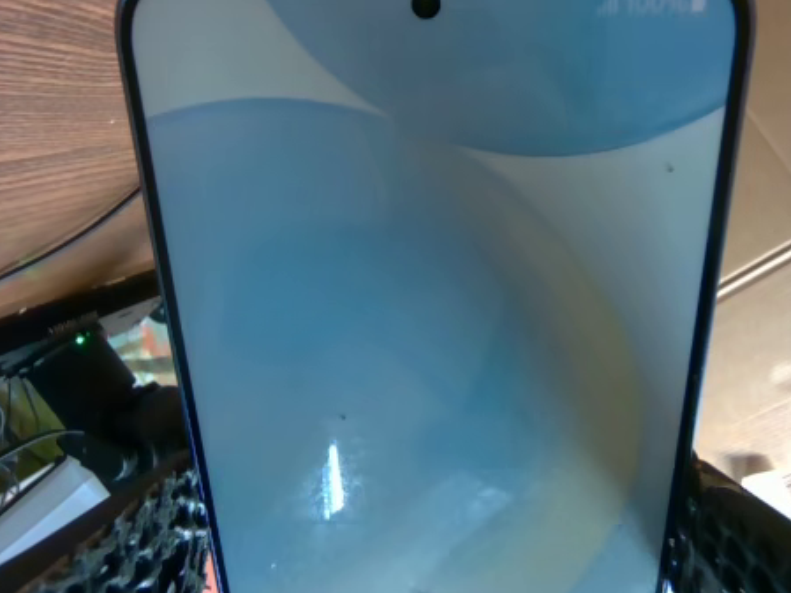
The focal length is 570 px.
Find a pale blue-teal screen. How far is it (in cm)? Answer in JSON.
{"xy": [434, 314], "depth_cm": 7.8}
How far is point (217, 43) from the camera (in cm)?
6.7
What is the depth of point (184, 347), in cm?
8.1
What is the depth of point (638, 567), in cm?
8.9
